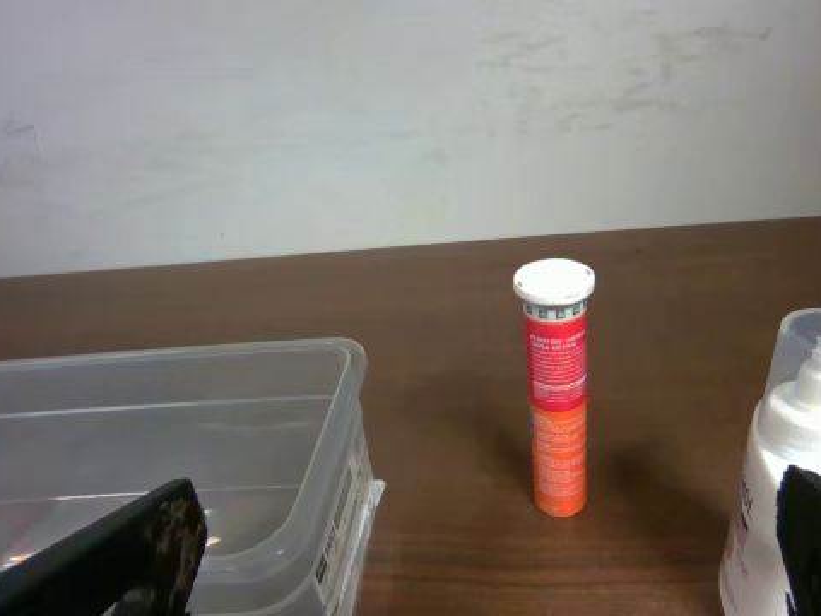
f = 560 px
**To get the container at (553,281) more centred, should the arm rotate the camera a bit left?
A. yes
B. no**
B

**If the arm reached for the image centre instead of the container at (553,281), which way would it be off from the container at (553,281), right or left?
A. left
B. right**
A

